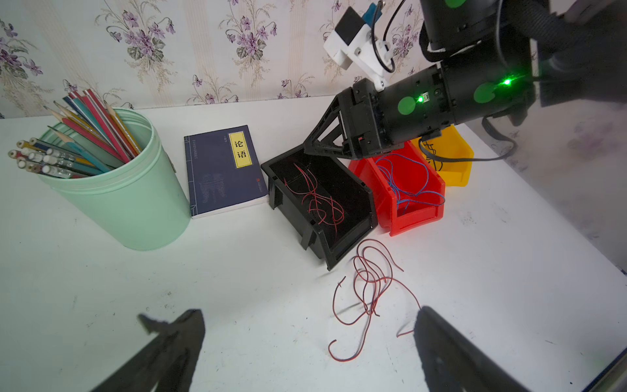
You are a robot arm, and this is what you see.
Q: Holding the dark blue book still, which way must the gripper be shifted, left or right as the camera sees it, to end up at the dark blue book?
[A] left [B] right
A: A
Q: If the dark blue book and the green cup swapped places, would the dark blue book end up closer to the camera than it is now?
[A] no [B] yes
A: B
